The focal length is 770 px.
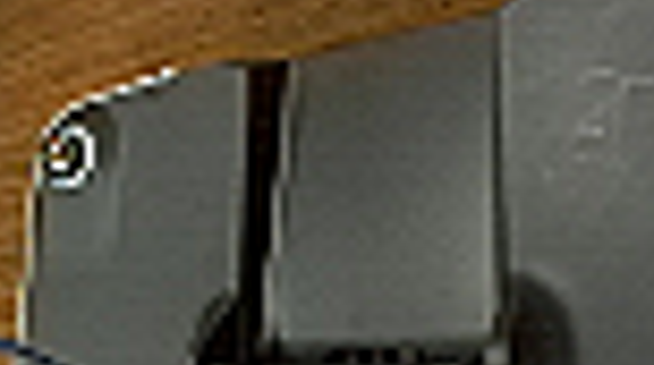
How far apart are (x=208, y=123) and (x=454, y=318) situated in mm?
247

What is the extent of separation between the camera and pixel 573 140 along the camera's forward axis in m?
0.455

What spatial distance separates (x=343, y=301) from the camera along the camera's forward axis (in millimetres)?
540

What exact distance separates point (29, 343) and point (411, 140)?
36.1 centimetres

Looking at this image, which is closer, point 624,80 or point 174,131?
point 624,80

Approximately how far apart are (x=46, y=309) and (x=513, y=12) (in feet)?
1.439

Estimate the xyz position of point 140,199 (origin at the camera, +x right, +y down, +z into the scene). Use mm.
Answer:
(-149, 14, 619)

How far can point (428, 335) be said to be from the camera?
1.623ft

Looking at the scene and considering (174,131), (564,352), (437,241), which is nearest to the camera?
(564,352)

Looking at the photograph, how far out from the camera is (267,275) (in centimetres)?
56.9

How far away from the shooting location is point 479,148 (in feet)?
1.725

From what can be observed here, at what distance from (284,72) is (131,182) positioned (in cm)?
15.2

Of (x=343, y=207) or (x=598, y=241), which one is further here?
(x=343, y=207)

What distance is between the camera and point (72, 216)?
650 mm

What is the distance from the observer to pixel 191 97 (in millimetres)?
620

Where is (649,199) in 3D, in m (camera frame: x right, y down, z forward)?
(0.179, 0.010, 0.427)

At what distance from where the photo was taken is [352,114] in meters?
0.593

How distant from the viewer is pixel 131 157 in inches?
24.97

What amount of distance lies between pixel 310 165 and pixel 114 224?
169 mm

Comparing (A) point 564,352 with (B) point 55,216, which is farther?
(B) point 55,216

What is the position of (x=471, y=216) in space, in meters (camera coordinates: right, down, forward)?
(0.095, 0.023, 0.509)

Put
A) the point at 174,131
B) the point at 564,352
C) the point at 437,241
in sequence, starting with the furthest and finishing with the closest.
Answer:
the point at 174,131 → the point at 437,241 → the point at 564,352

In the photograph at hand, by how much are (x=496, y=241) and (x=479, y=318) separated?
5.0 cm
